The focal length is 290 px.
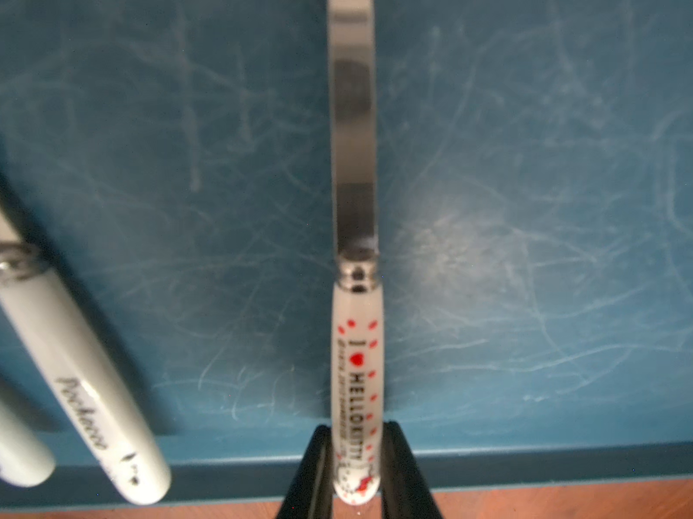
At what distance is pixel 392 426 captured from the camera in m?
0.085

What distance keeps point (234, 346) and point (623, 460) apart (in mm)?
173

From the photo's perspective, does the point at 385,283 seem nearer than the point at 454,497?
Yes

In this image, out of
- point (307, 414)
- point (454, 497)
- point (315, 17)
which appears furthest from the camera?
point (454, 497)

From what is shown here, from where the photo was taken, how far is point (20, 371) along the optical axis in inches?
3.44

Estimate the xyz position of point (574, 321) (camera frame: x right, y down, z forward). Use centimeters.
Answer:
(6.4, 1.6, 7.9)

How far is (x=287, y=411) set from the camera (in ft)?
0.330

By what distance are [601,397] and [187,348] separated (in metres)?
0.140

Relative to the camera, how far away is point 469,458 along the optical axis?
123mm

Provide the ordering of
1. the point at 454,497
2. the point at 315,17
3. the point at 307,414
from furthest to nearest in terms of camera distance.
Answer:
the point at 454,497 → the point at 307,414 → the point at 315,17

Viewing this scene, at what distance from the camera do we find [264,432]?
0.108 metres

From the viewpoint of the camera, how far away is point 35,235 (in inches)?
2.50

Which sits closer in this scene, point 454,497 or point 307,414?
point 307,414

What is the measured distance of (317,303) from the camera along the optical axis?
7.4 cm

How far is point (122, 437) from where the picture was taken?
83 millimetres

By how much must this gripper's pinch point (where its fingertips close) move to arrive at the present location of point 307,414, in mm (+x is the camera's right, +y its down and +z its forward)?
(-18, -1, 7)

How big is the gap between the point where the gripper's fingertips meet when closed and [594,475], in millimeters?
114

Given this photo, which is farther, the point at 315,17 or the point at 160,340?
the point at 160,340

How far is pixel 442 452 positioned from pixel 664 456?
10.6 centimetres

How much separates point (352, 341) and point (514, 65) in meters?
0.058

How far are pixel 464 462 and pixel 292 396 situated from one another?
0.084 meters

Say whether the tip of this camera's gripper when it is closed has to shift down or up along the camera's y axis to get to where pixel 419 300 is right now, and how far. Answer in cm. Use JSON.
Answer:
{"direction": "up", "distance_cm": 4.2}

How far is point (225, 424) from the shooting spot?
10.5 centimetres

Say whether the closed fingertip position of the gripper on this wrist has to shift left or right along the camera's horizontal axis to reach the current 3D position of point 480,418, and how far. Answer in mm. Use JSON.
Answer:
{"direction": "right", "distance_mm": 45}

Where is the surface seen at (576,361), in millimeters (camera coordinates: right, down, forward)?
(73, 31, 89)

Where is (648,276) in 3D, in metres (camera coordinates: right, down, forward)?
(0.077, 0.004, 0.070)

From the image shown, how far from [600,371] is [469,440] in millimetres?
54
